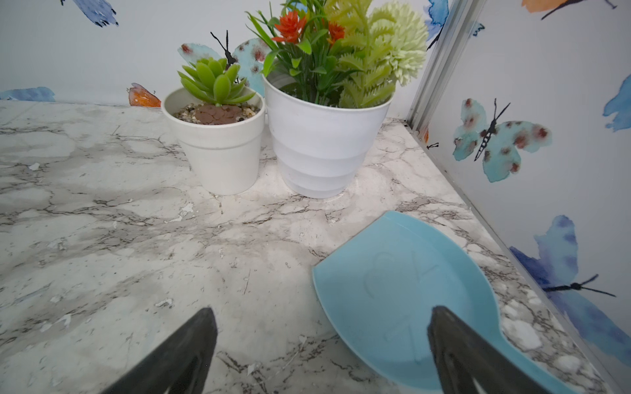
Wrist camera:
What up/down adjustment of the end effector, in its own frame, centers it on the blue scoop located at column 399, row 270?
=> The gripper should go 6.7 centimeters down.
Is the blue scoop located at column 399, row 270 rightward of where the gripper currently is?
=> yes
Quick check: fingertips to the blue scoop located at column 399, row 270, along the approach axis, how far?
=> 9.8 centimeters more.
